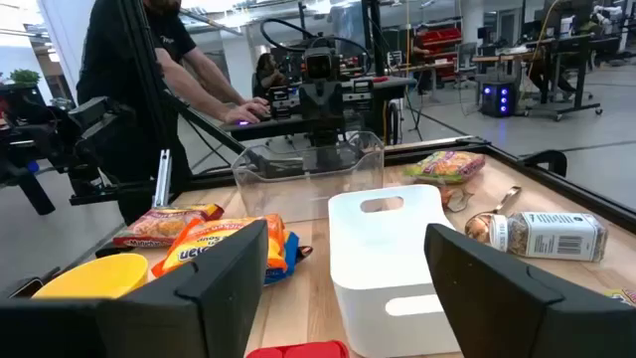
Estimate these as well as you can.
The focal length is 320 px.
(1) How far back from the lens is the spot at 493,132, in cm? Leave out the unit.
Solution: 393.7
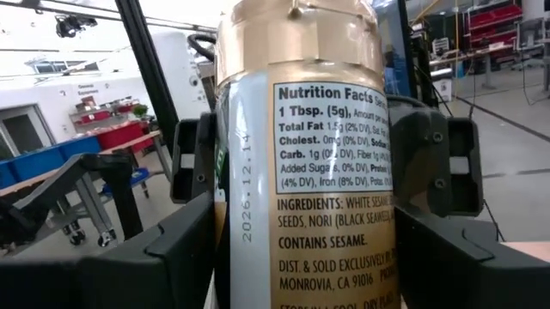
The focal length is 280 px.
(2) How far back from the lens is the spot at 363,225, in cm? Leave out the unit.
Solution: 7.1
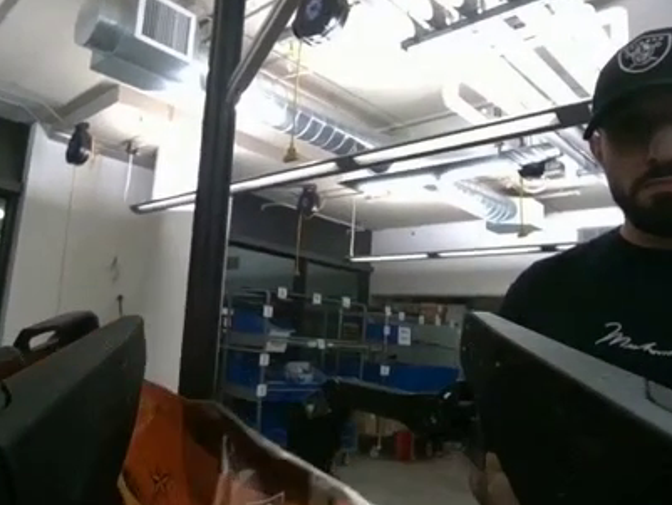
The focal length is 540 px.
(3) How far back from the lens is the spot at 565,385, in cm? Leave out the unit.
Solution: 8.2
